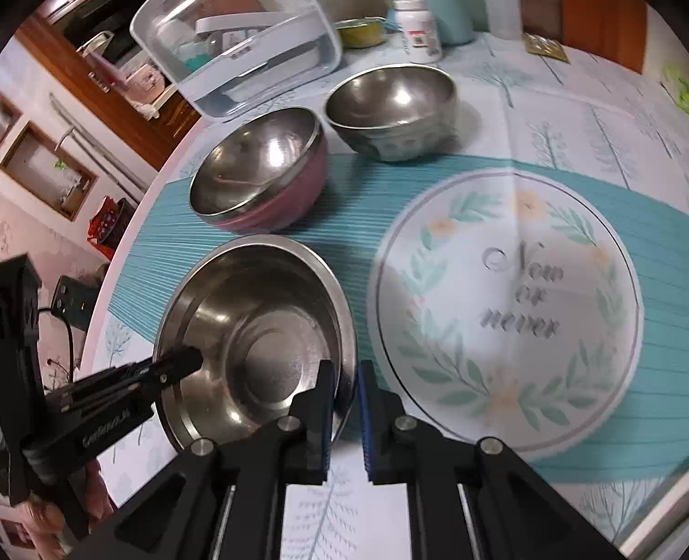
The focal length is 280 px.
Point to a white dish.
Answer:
(674, 507)

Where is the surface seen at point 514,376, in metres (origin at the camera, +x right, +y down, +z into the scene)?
(0.098, 0.054, 0.133)

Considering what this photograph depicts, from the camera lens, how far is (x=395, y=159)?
21.0 cm

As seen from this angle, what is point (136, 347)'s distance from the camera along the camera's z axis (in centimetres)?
25.5

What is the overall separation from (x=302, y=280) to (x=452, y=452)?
12.3 centimetres

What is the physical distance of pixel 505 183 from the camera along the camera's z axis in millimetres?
183

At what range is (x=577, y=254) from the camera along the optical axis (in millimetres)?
143

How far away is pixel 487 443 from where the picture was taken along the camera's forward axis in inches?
2.47

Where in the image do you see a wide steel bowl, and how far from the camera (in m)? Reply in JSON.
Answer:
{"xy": [261, 342], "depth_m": 0.188}

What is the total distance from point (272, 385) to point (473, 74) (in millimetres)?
394

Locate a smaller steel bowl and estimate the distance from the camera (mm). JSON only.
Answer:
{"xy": [390, 107], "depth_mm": 215}

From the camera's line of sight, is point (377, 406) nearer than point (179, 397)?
Yes

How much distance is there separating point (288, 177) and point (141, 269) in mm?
286

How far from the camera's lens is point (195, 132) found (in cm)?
44.9

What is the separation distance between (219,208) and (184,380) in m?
0.14

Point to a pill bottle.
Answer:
[419,29]

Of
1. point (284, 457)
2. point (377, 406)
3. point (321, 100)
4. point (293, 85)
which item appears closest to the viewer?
point (284, 457)

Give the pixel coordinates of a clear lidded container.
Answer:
[242, 38]

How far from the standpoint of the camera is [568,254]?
0.480ft

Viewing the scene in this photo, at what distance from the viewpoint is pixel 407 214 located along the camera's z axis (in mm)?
200

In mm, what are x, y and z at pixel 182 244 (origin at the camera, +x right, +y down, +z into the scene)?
(-189, -44, 288)

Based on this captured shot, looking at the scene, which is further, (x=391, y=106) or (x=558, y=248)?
(x=391, y=106)
